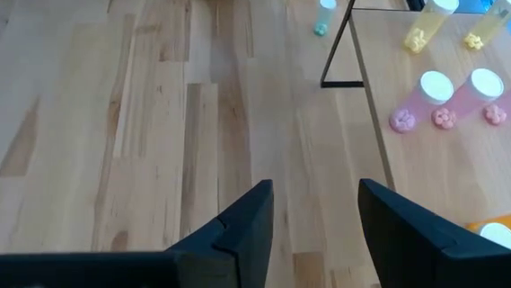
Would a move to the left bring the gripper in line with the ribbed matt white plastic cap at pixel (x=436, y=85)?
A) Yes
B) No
B
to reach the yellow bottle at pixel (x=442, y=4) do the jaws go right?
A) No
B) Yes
B
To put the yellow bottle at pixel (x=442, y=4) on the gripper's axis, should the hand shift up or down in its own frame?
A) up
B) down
A
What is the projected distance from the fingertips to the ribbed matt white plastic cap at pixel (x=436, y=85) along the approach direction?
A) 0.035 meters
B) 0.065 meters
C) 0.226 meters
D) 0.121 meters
D
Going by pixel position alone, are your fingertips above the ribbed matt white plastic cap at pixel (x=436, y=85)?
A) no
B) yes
A
